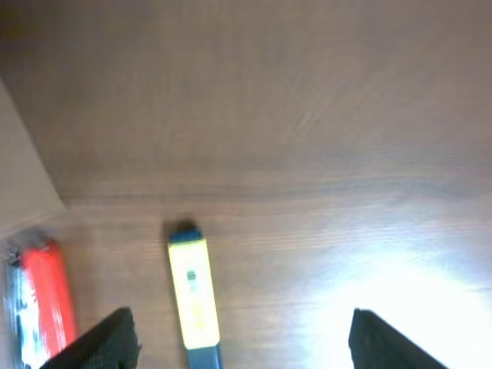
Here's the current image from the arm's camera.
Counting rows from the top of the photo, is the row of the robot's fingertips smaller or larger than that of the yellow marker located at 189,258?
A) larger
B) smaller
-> A
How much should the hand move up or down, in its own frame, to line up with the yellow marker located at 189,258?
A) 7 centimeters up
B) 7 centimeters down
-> B
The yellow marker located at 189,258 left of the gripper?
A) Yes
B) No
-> A
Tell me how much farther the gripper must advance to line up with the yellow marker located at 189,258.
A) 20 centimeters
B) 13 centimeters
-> B
